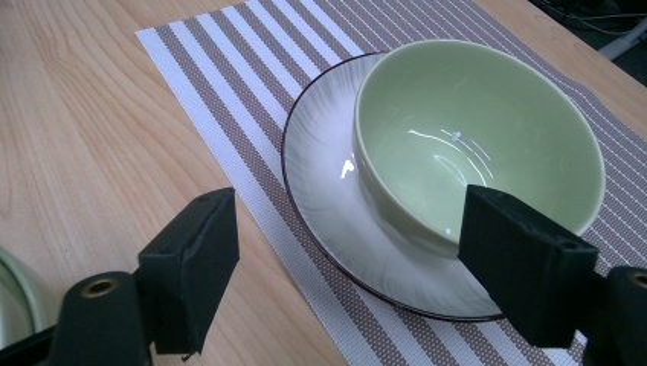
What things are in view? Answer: A green bowl, a white plate, a striped placemat, a wooden table, black gripper fingers, part of a pale green object at the left edge, and some cables.
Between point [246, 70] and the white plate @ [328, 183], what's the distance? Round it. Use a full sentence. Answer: Point [246, 70] and the white plate @ [328, 183] are 5 in apart.
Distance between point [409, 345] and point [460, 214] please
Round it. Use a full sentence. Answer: The 3D distance between point [409, 345] and point [460, 214] comes to 3 in.
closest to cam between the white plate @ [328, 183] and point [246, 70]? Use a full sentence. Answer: When the white plate @ [328, 183] and point [246, 70] are compared by distance to the camera, the closer is the white plate @ [328, 183].
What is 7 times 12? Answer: It's 84.
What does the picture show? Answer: A black gripper reaches over a wooden table where a light green bowl rests on a white plate with a dark rim, on a striped placemat.
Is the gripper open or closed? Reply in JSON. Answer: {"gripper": "open"}
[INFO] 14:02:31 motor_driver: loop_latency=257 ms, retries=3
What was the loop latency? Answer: 257 ms
